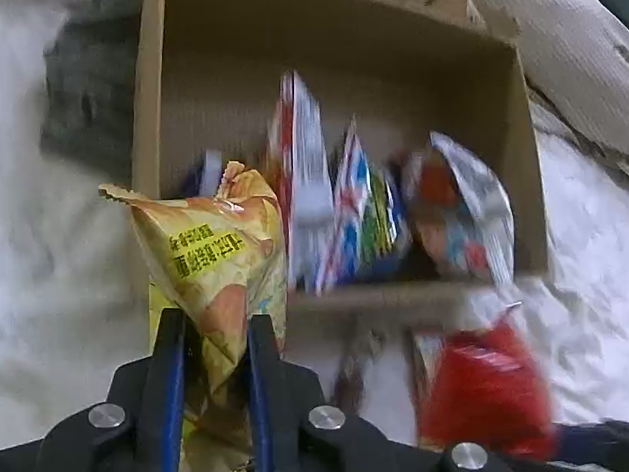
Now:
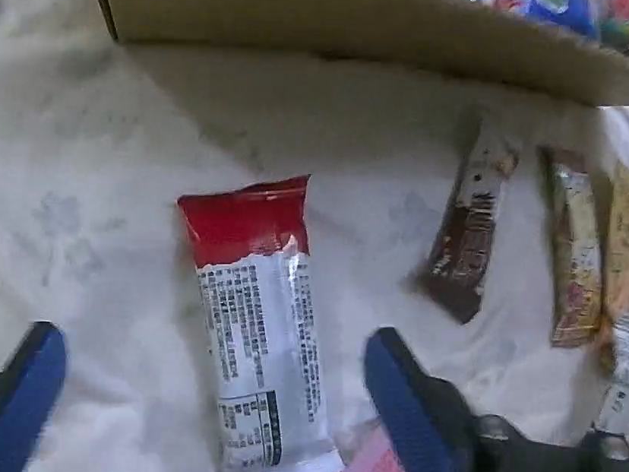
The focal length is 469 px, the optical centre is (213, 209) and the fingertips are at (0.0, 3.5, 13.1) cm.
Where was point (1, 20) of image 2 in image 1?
[56, 270]
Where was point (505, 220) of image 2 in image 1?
[374, 382]
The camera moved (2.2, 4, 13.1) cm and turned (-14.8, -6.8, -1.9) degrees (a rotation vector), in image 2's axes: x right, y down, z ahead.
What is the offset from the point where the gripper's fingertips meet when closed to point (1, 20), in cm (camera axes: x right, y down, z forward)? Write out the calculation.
In image 1: (56, 270)
Lens distortion: too large to triangulate
Depth ≈ 16.7 cm
Right of the camera ≈ -8.7 cm
Down from the camera ≈ -7.7 cm
Offset = (right, down, depth) - fingertips = (-8.7, -7.7, 16.7) - (0.0, 3.5, 13.1) = (-8.7, -11.2, 3.6) cm
Between the fingers? no
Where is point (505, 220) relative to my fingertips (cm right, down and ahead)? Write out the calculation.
In image 1: (374, 382)
Lens distortion: too large to triangulate
Depth ≈ 17.2 cm
Right of the camera ≈ 12.4 cm
Down from the camera ≈ 0.5 cm
Offset = (right, down, depth) - fingertips = (12.4, 0.5, 17.2) - (0.0, 3.5, 13.1) = (12.4, -3.0, 4.1) cm
Between the fingers? no
